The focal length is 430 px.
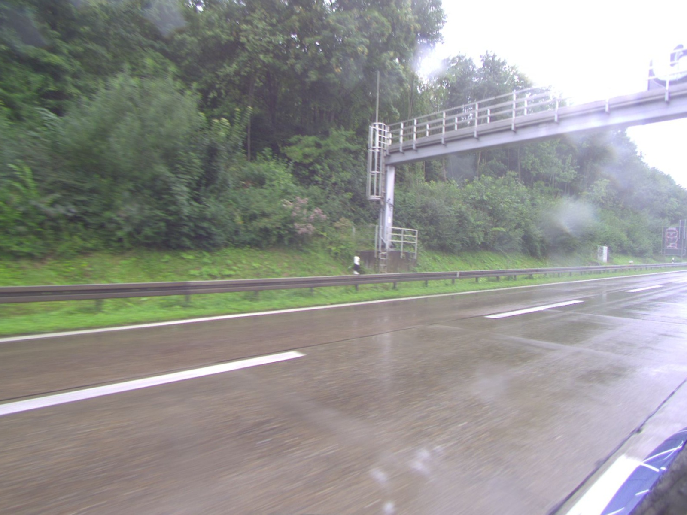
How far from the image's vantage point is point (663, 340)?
7.80 meters

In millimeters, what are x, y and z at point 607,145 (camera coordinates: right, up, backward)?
(37290, 15325, -63438)

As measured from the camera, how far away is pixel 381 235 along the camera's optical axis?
21009 millimetres

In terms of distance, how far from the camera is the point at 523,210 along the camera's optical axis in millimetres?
33253

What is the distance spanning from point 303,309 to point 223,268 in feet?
16.1

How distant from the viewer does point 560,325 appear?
29.5 feet

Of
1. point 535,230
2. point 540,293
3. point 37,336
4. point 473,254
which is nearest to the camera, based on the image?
point 37,336

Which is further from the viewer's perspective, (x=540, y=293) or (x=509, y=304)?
(x=540, y=293)

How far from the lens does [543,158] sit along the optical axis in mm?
60577

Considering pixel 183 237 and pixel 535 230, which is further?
pixel 535 230

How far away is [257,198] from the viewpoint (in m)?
17.3

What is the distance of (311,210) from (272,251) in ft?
8.50

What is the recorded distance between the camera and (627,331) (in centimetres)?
862

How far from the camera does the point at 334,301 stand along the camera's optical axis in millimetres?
12440

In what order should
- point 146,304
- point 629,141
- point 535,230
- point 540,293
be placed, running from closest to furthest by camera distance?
point 146,304
point 540,293
point 535,230
point 629,141

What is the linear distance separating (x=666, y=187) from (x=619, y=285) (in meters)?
78.7

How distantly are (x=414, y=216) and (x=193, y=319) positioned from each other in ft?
60.5

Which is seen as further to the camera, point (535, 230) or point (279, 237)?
point (535, 230)

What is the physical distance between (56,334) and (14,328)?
74 centimetres

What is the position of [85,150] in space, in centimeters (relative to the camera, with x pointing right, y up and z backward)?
(-790, 315, -1247)

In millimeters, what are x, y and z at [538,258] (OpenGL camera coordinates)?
(15191, -24, -34702)

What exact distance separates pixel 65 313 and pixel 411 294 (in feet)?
34.1

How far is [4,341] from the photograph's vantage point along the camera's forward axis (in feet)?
22.1
